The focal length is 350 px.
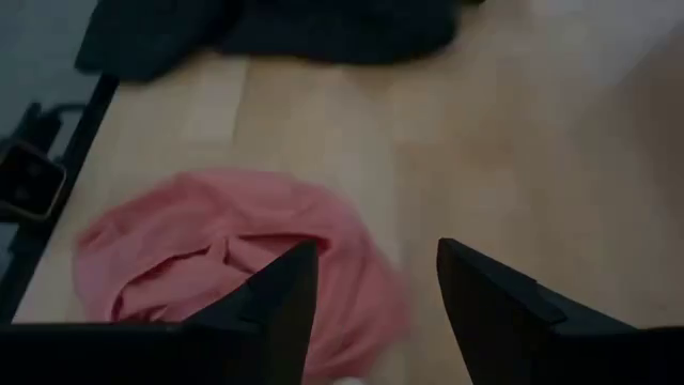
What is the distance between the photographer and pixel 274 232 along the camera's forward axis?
0.604 ft

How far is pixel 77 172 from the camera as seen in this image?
0.884 feet

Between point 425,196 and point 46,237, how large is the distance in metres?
0.269

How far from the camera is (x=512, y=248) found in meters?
0.219

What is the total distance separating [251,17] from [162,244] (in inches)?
8.95

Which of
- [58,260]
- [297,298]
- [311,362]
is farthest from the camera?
[58,260]

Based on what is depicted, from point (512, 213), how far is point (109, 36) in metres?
0.373

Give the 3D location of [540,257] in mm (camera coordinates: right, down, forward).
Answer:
(121, 39, 215)

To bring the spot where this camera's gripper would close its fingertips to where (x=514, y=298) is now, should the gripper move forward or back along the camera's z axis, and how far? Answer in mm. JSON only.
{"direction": "back", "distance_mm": 42}

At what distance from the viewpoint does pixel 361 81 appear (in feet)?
0.967

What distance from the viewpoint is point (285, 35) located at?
12.13 inches

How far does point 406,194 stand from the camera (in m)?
0.242

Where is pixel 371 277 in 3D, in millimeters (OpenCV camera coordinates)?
(13, 42, 176)

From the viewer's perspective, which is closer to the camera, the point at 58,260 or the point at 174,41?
the point at 58,260

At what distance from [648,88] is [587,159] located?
9.3cm

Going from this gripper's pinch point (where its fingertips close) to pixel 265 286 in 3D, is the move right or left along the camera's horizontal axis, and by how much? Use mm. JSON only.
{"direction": "left", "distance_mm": 27}

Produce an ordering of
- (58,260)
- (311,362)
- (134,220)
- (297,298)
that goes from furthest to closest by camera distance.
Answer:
(58,260)
(134,220)
(311,362)
(297,298)

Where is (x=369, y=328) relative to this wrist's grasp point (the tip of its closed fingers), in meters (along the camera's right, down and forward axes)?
(0.001, 0.048, 0.063)

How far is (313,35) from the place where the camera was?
0.304 m

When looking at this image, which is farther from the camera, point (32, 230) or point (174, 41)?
point (174, 41)

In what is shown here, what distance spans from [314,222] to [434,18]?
213 mm

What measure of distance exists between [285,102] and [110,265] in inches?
6.85

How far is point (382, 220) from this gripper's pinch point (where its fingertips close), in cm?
12.6

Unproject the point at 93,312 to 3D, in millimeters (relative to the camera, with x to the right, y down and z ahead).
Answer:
(-130, 61, 176)

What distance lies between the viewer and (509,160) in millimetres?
249

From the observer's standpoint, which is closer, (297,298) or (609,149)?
(297,298)

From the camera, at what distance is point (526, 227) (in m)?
0.225
